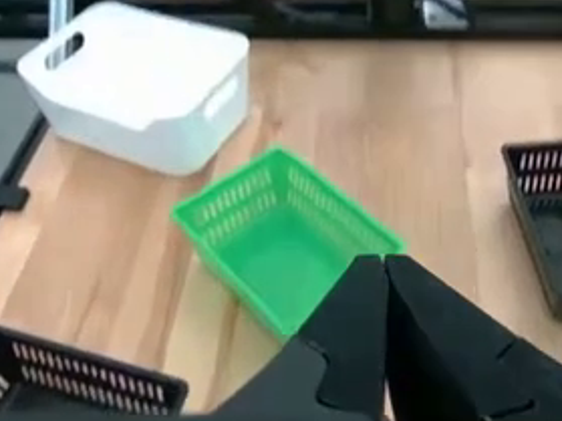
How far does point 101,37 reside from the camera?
653 mm

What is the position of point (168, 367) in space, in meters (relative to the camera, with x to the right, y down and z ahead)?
(-0.078, 0.109, 0.471)

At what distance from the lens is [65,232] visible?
56.2 cm

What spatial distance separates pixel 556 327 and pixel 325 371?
17.69 inches

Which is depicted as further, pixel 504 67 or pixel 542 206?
pixel 504 67

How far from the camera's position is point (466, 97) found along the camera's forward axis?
2.107 ft

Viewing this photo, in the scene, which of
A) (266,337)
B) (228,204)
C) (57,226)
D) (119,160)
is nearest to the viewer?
(266,337)

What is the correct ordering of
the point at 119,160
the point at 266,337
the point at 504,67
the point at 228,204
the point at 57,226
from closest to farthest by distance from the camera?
the point at 266,337
the point at 228,204
the point at 57,226
the point at 119,160
the point at 504,67

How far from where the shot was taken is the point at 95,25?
2.133 ft

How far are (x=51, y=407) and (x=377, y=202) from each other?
0.960ft

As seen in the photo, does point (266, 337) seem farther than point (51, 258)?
No

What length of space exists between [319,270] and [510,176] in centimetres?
16.8

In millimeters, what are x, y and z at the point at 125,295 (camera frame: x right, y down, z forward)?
(-118, 64, 515)

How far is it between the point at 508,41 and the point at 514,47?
1.3 cm

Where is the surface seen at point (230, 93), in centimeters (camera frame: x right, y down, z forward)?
(-4.4, -10.5, 58.7)

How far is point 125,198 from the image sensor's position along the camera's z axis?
1.910 ft

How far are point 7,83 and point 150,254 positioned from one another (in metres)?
1.609

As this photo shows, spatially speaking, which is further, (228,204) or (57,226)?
(57,226)

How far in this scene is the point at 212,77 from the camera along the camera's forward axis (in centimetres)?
61.9

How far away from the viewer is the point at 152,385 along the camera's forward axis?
41.3 centimetres

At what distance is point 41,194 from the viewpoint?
0.594m

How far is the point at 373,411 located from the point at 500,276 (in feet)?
1.539

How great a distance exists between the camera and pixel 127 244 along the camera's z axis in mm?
549
